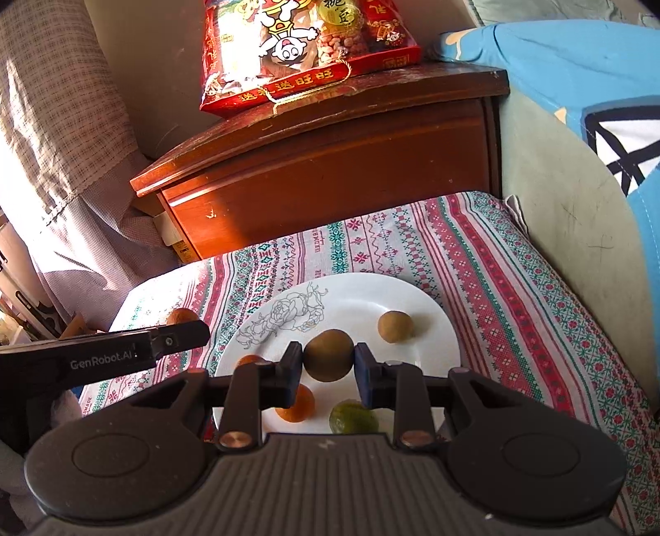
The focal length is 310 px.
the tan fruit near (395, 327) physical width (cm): 3
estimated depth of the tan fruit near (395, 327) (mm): 223
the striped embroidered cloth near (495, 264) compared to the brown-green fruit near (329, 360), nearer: brown-green fruit
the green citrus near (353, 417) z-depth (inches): 7
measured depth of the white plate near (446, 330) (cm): 22
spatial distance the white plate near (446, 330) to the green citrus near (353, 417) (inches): 4
